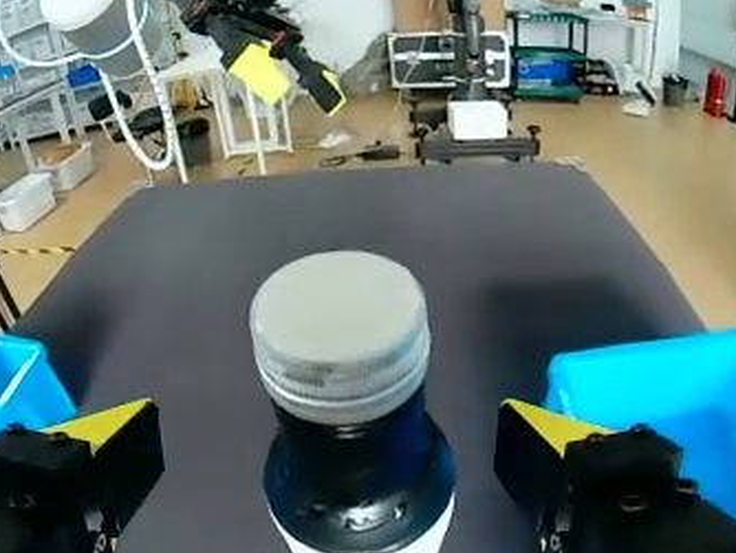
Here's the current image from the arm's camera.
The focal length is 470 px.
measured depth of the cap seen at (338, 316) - 9.9 cm
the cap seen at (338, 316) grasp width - 3.8 cm
